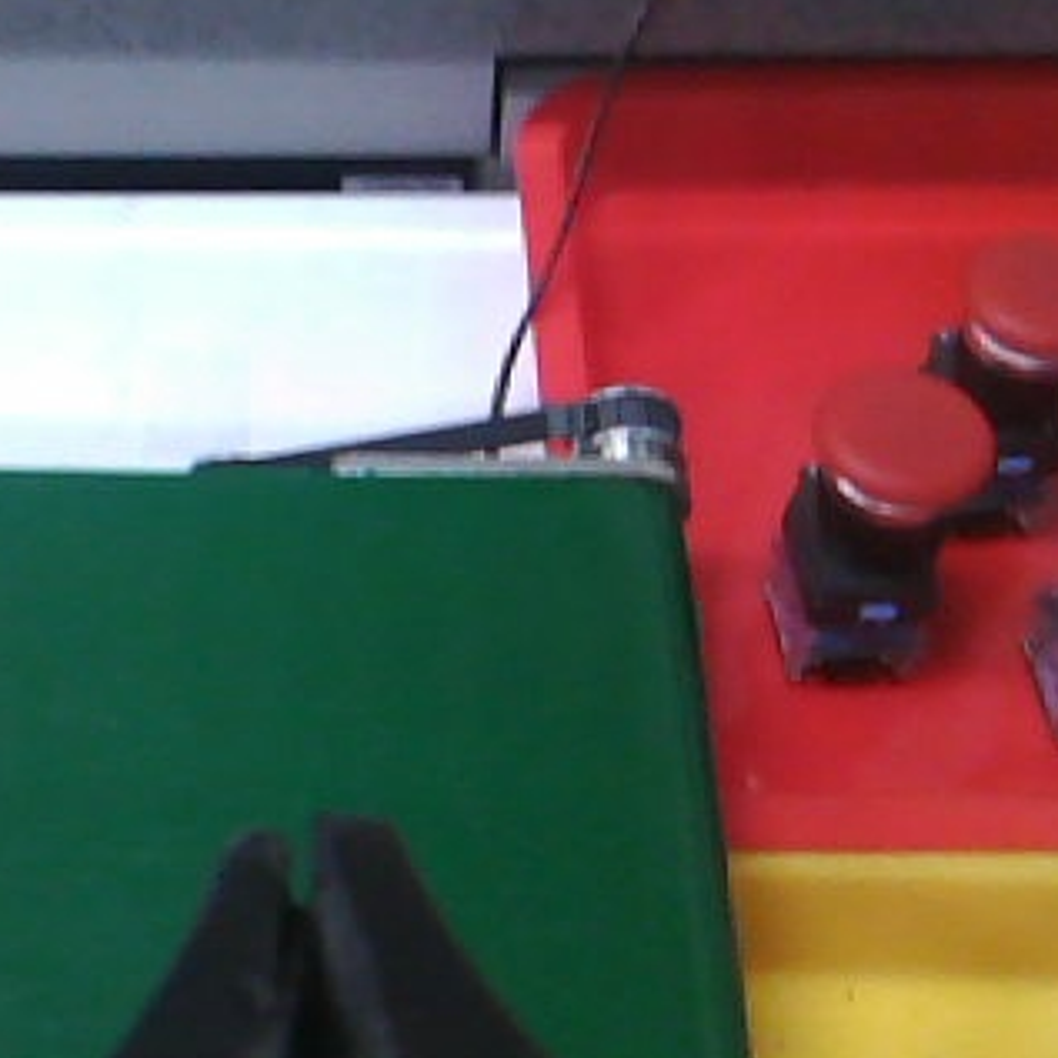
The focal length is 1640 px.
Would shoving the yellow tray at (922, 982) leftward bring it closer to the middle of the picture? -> Yes
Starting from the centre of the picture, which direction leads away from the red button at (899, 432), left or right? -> Left
